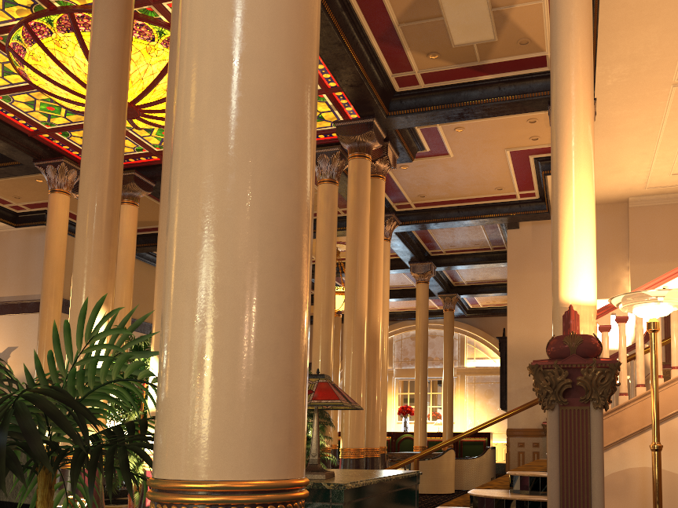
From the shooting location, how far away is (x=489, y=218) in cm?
1510

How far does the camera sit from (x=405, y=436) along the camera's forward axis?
23.4 metres

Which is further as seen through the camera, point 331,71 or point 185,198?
point 331,71

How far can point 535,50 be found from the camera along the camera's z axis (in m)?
9.49

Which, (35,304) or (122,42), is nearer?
(122,42)

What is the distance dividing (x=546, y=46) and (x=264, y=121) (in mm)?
8611

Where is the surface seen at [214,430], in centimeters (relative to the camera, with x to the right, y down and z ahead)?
(-26, 37, 143)

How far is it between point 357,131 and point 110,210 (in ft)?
17.5

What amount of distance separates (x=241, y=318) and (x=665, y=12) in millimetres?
8995

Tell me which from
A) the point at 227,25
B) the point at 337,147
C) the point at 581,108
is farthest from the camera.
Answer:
the point at 337,147

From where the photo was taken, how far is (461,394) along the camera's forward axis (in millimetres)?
25917

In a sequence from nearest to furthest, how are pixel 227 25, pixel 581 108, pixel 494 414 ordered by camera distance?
1. pixel 227 25
2. pixel 581 108
3. pixel 494 414

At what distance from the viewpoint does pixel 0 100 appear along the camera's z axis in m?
11.3

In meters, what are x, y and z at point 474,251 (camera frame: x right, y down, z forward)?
(3.69, -0.06, 18.67)

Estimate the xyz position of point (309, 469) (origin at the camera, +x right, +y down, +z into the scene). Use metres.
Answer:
(-0.11, 0.86, 2.66)

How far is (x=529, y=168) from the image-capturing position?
43.3 ft

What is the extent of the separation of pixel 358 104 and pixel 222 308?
9.20 meters

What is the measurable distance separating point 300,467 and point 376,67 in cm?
894

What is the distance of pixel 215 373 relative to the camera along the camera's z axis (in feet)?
4.80

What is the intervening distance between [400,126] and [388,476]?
28.5ft

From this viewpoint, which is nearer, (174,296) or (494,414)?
(174,296)

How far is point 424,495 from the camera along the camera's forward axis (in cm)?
1257

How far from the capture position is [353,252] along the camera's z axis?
10428 millimetres
